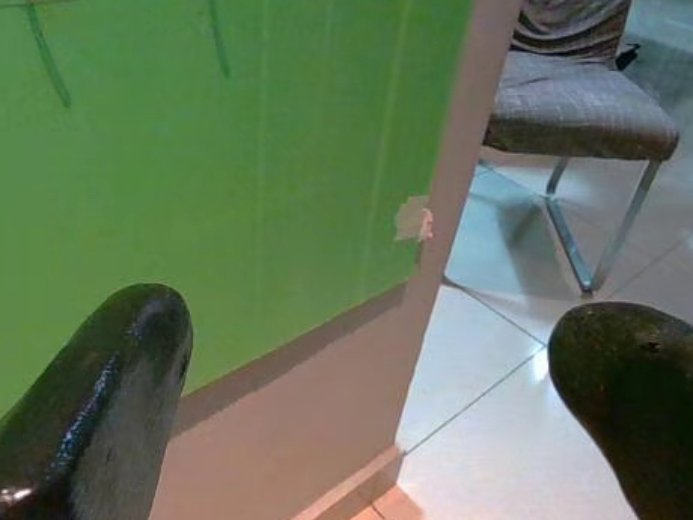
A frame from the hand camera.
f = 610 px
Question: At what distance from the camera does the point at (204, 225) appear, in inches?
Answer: around 14.8 in

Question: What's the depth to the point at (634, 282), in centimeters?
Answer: around 126.3 cm

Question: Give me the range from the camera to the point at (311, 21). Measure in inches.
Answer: around 14.1 in

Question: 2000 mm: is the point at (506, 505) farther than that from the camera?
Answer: no

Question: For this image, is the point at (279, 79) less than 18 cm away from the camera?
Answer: no

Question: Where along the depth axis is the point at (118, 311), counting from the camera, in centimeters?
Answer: around 8.2 cm

